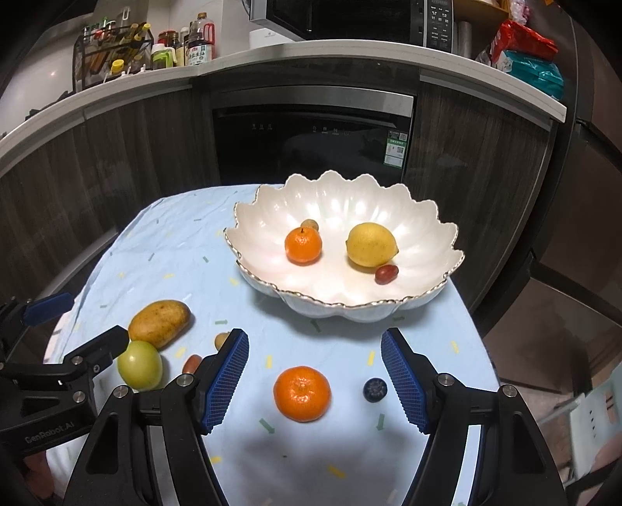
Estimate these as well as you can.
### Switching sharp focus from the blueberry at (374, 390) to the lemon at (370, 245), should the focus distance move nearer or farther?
farther

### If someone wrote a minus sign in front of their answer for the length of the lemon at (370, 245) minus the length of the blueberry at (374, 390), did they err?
yes

